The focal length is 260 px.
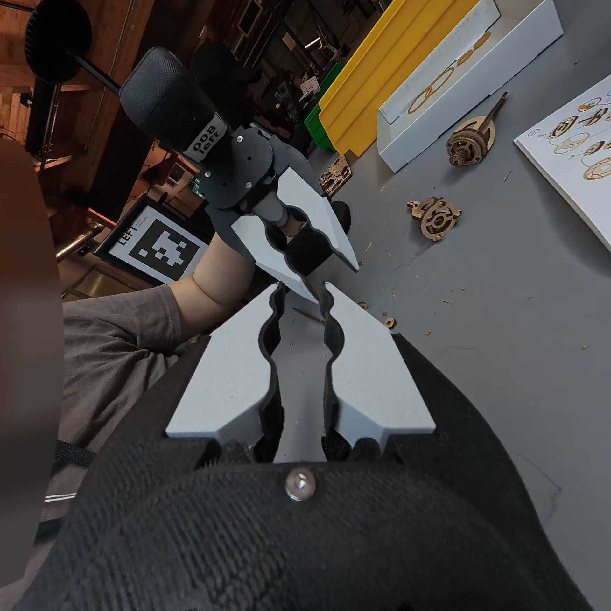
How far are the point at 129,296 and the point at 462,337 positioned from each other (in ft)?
1.471

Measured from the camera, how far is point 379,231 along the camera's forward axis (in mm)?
285

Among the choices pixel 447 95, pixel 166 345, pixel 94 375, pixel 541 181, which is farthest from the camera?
pixel 166 345

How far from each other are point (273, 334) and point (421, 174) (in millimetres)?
275

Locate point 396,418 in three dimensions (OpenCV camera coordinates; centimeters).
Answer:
(2.3, 2.9, 6.6)

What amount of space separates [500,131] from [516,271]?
0.509ft

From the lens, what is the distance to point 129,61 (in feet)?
12.448

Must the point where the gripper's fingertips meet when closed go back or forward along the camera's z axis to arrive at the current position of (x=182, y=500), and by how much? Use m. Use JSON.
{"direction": "back", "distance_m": 0.105}

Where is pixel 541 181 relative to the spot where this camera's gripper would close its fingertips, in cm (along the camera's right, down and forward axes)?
(15.3, -6.6, 1.2)

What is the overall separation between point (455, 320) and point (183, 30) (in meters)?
5.932

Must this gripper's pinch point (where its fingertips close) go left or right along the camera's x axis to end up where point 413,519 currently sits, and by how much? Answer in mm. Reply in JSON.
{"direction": "right", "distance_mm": 21}

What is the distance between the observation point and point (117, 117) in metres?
4.247

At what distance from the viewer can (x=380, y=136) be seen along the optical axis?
1.189 ft

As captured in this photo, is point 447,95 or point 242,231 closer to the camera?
point 242,231

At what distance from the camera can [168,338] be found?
409mm

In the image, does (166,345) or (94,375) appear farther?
(166,345)

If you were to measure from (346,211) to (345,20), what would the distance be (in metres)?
6.583

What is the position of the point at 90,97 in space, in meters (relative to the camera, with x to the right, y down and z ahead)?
(-3.398, -3.282, 4.046)

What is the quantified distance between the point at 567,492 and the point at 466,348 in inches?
2.70

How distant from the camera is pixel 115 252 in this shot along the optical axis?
73.4cm

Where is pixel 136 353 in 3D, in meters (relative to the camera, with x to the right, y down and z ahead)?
(-0.233, 0.066, 0.352)

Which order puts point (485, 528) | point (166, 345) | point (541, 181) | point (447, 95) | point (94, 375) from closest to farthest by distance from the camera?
1. point (485, 528)
2. point (541, 181)
3. point (447, 95)
4. point (94, 375)
5. point (166, 345)

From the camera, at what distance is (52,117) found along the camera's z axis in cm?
317.1

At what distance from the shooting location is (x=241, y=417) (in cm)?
6.6

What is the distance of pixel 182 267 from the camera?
33.02 inches

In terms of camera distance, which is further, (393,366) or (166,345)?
(166,345)

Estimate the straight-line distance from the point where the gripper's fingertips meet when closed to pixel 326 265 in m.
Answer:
0.199
